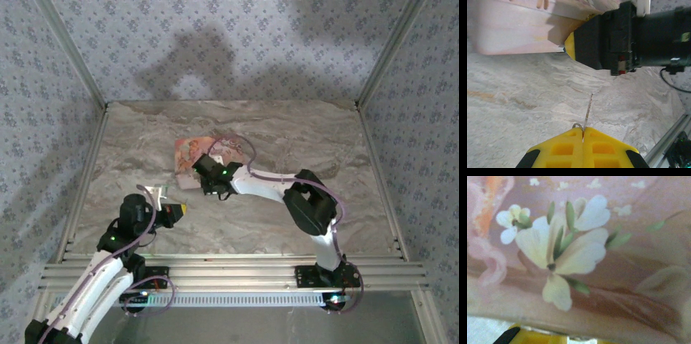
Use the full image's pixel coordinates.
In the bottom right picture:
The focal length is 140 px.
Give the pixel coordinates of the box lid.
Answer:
[582,252]

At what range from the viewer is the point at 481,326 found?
0.165 m

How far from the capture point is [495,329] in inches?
6.34
